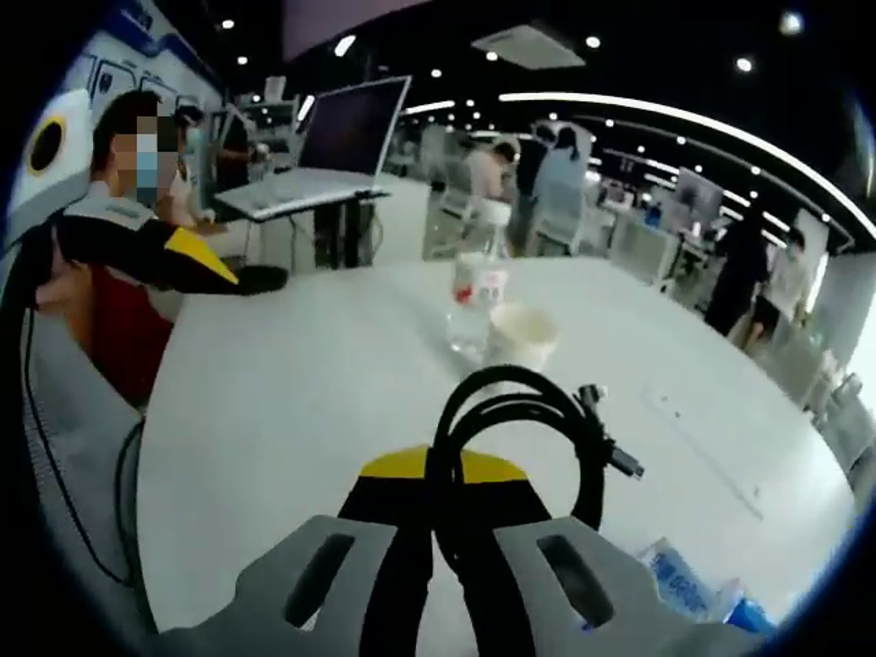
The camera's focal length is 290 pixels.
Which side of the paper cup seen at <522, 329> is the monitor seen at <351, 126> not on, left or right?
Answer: Right
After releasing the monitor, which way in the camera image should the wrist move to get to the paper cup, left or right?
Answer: Right
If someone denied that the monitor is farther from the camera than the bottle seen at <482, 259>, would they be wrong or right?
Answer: Wrong
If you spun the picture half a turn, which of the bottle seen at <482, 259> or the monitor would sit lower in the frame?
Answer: The monitor
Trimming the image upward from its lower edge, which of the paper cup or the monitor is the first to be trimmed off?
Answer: The paper cup
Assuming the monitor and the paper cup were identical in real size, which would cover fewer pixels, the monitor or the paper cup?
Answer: The monitor
